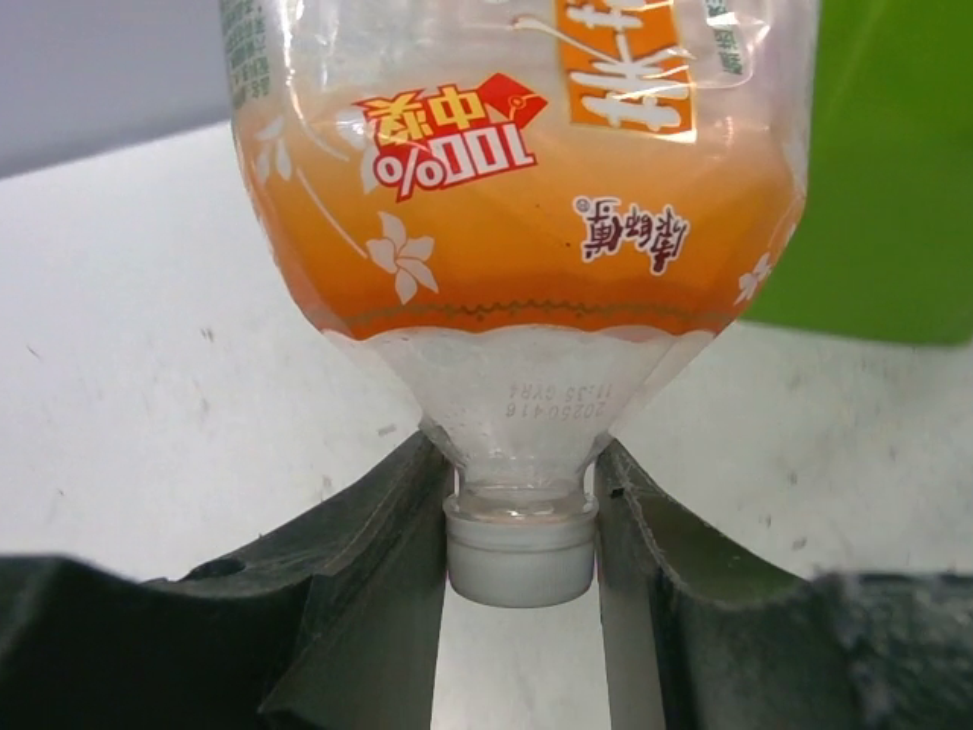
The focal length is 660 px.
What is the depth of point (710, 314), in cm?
11.1
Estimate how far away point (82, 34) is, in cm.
49.5
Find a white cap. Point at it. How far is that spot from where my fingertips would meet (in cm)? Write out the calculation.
Where the fingertips would meet: at (519, 448), depth ≈ 14.9 cm
White cap: at (520, 563), depth ≈ 11.6 cm
Forward = object depth - fingertip depth = 11.6 - 14.9 = -3.3 cm
Right of the fingertips ≈ 0.1 cm
Down from the fingertips ≈ 1.6 cm
Straight-line distance = √(forward² + right² + down²) = √((-3.3)² + 0.1² + 1.6²) = 3.7 cm
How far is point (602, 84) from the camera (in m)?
0.094
